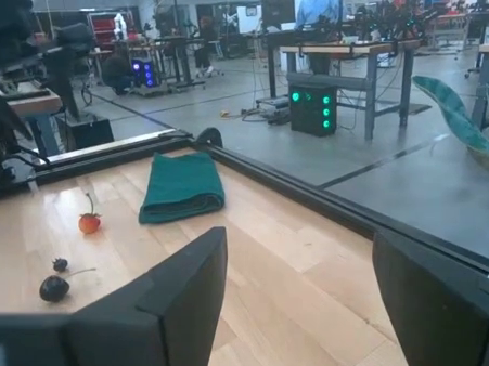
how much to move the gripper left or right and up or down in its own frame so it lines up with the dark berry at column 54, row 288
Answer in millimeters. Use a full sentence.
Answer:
The in-plane displacement from the gripper axis to the dark berry at column 54, row 288 amounts to 222 mm left and 156 mm down.
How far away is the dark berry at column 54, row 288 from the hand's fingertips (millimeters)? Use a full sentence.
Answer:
The dark berry at column 54, row 288 lies roughly 335 mm from the fingertips.
